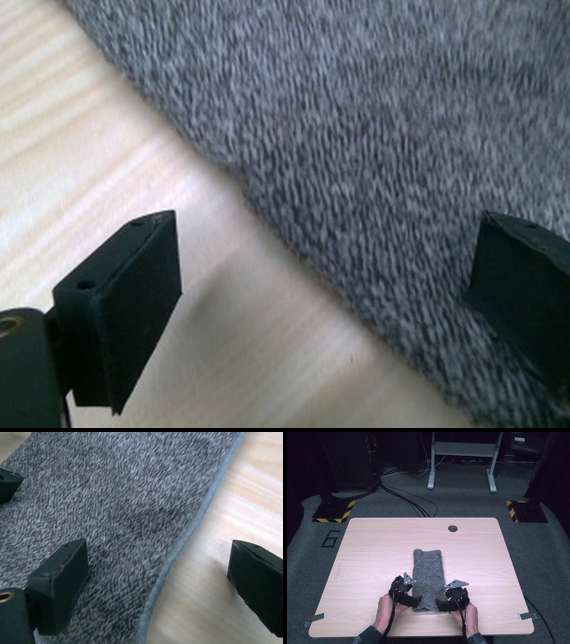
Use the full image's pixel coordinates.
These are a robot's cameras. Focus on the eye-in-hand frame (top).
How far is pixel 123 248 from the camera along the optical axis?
7.6 centimetres

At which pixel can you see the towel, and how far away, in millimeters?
[413, 116], 103 millimeters

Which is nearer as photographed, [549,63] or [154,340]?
[154,340]

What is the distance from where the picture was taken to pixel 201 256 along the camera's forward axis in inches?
4.58

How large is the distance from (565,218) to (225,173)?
9.5 cm

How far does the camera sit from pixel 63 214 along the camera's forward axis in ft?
0.401

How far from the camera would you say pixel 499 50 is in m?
0.112

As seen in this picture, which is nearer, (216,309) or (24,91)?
(216,309)

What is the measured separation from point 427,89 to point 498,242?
4.9 cm

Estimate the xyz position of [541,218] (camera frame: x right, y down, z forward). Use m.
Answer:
(0.063, 0.001, 0.094)

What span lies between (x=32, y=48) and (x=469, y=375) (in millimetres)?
177

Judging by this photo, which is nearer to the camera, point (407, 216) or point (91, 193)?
point (407, 216)

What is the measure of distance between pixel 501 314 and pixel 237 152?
78mm

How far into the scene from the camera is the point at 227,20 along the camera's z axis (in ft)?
0.440

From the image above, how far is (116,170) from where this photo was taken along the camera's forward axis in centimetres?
12.7

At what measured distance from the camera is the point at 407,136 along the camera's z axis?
0.332 ft

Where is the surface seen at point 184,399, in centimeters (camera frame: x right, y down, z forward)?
(-2.7, 5.0, 10.3)

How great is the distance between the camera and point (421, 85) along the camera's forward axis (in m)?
0.108
